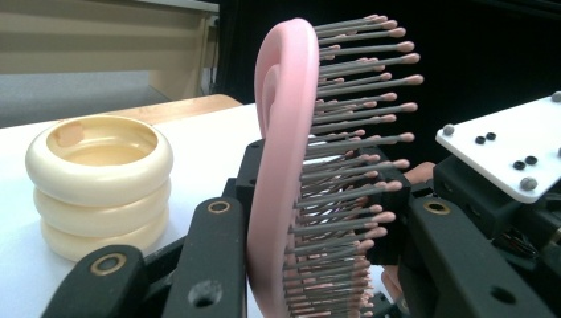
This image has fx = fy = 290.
the pink plastic vented hairbrush at <285, 164> vs the cream ribbed cup at <99, 179> farther ... The cream ribbed cup
camera depth of pixel <166, 186> ... 25.8 cm
camera range to pixel <139, 174> ... 21.7 cm
pixel <188, 52> z-depth ... 174.0 cm
